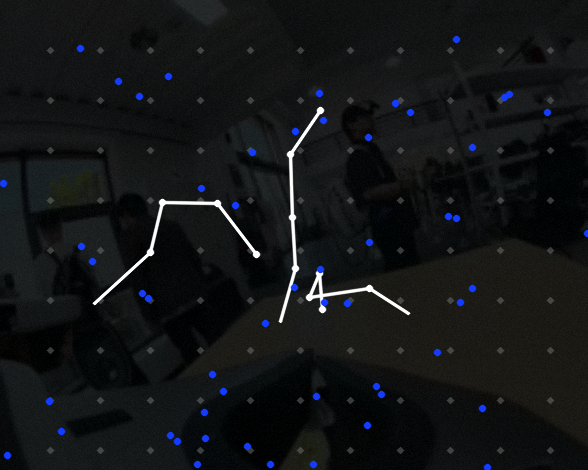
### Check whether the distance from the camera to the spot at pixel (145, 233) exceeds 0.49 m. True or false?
True

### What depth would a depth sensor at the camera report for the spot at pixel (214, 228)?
2.32 m

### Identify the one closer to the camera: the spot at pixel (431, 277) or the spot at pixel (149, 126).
The spot at pixel (431, 277)

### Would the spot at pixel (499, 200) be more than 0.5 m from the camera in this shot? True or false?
True

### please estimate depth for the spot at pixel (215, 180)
3.22 m

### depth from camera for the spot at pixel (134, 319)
1.97 m

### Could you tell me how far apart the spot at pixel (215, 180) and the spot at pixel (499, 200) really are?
3.58 m

